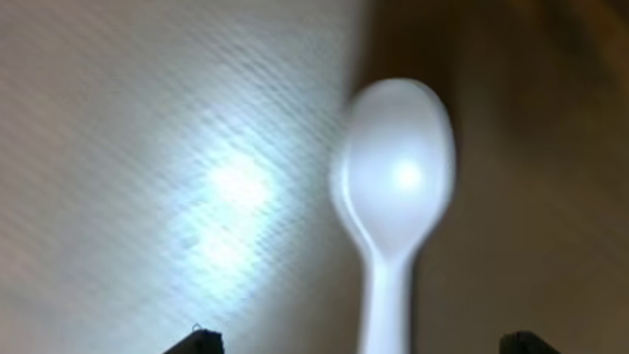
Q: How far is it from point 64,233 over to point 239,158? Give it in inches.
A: 2.8 inches.
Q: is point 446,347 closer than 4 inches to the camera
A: No.
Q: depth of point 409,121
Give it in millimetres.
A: 135 millimetres.
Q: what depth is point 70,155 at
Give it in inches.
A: 6.3 inches.
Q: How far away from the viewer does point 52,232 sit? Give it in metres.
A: 0.174 metres.
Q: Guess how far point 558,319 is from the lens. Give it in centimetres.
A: 16.2 centimetres.
